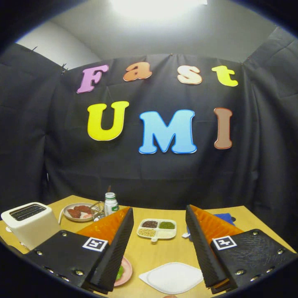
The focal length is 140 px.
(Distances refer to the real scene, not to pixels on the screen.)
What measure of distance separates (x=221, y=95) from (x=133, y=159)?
78.3 centimetres

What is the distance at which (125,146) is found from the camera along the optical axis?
838 mm

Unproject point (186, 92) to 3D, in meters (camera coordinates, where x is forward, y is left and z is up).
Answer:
(0.814, -0.242, 0.439)

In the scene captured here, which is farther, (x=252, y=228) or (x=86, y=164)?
(x=86, y=164)

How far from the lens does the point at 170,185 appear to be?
2.554 feet

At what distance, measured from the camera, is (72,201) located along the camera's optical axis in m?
0.693

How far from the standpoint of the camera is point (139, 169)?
812 mm

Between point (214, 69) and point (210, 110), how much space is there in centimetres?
44.4

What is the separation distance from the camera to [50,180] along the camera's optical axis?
2.962 ft

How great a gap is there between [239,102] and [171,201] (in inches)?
35.90

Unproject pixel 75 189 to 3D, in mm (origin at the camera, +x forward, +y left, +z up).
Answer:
(861, 556, -332)

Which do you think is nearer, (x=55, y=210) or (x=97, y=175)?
(x=55, y=210)

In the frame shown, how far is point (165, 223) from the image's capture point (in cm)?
48.0

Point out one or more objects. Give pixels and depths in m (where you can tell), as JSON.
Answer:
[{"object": "wooden table", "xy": [161, 252], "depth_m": 0.306}, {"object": "toaster", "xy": [29, 224]}, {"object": "pink plate", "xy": [125, 271]}, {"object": "white square plate", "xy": [174, 277]}]

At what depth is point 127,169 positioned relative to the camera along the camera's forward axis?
0.822 metres

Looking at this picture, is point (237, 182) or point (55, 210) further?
point (237, 182)

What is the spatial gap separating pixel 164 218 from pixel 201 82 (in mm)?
993

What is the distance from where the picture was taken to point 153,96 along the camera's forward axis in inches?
33.25
